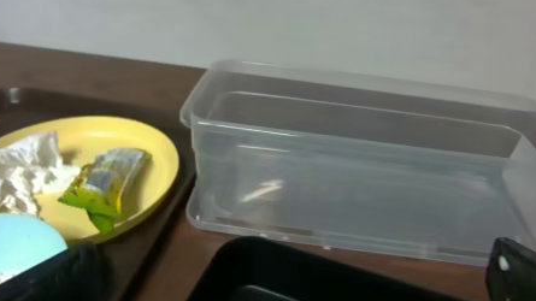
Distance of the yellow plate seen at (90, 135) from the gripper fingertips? 38.2 cm
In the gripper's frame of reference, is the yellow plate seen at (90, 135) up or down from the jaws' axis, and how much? 10.4 cm down
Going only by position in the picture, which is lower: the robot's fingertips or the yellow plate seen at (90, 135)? the robot's fingertips
